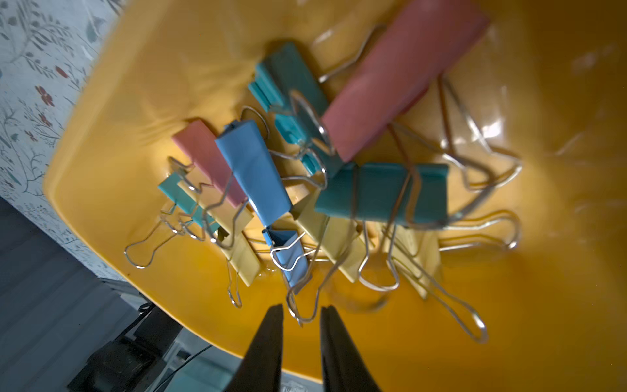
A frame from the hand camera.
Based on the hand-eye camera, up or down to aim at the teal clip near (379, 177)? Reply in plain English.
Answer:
Up, as the camera sees it.
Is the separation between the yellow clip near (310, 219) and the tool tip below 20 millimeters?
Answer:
Nope.
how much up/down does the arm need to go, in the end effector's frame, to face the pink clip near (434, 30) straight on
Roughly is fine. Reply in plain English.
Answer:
About 97 millimeters up.
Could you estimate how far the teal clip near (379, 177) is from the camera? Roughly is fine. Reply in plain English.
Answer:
Estimated at 97 millimeters.
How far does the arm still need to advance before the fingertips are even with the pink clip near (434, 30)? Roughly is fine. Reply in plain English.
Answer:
It's 6 millimeters.
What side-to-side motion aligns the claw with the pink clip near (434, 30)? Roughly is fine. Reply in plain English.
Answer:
Should be 33 millimeters right.
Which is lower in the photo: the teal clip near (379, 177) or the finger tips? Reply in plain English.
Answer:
In the photo, the finger tips appear lower than the teal clip near (379, 177).
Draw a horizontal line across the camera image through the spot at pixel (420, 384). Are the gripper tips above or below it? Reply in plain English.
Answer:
The gripper tips appear above the spot at pixel (420, 384) in the camera image.
